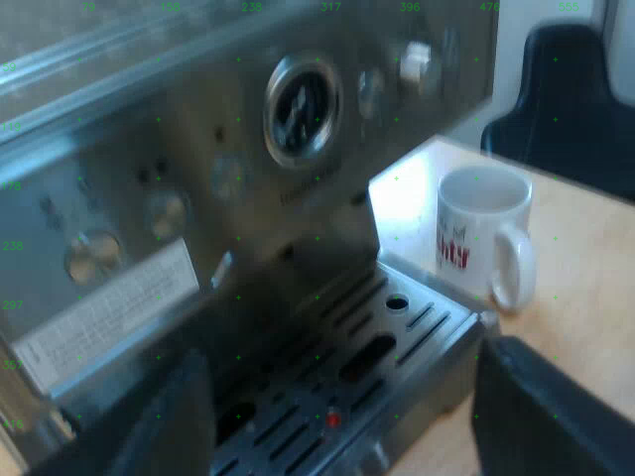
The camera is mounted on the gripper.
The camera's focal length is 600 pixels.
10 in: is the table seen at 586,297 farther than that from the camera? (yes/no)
yes
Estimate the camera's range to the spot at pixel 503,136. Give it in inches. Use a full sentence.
The depth of the spot at pixel 503,136 is 50.7 in.
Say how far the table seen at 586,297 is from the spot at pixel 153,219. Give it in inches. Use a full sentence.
The distance of the table seen at 586,297 from the spot at pixel 153,219 is about 17.8 in.
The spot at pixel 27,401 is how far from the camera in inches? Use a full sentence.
The spot at pixel 27,401 appears at a camera distance of 8.4 in.
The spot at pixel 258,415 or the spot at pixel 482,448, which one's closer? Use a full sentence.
Of the spot at pixel 482,448 and the spot at pixel 258,415, the camera is closer to the spot at pixel 482,448.
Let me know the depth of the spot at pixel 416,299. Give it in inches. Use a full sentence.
By my estimate, the spot at pixel 416,299 is 19.3 in from the camera.
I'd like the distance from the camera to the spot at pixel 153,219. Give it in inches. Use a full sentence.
The distance from the camera to the spot at pixel 153,219 is 8.7 in.
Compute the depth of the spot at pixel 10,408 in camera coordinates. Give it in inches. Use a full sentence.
The spot at pixel 10,408 lies at roughly 8.4 in from the camera.
